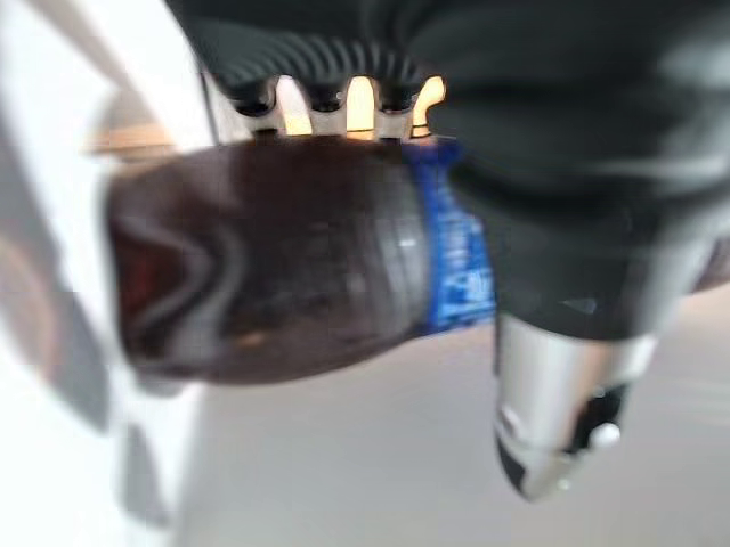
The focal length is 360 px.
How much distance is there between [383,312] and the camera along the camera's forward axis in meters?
0.087

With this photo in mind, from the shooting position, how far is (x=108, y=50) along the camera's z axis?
9.0 cm

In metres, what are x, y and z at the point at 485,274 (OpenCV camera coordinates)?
(0.029, -0.005, 0.091)

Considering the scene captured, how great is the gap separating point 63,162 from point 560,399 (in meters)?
0.108

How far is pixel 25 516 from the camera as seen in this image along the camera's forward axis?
2.25 inches

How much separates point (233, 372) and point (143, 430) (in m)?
0.036

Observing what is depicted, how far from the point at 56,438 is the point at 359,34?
0.090 metres

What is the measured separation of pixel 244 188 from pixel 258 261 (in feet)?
0.059

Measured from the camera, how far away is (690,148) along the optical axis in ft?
0.142

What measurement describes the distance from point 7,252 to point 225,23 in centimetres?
5.2

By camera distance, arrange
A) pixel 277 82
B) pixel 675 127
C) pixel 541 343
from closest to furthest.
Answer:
pixel 675 127, pixel 541 343, pixel 277 82

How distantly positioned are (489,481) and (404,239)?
0.402ft

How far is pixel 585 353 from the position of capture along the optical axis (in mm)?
62

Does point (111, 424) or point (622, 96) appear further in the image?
point (111, 424)

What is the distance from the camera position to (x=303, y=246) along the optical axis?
82 mm

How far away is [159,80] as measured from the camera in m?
0.125

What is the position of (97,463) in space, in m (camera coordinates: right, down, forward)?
(-0.060, 0.037, 0.078)

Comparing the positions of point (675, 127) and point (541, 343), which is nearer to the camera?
point (675, 127)

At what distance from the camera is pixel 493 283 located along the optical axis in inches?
2.68

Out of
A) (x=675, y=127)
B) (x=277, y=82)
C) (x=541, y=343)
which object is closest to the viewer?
(x=675, y=127)

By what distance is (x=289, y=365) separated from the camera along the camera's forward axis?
87 millimetres

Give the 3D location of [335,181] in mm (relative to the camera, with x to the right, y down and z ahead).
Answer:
(-9, -27, 86)
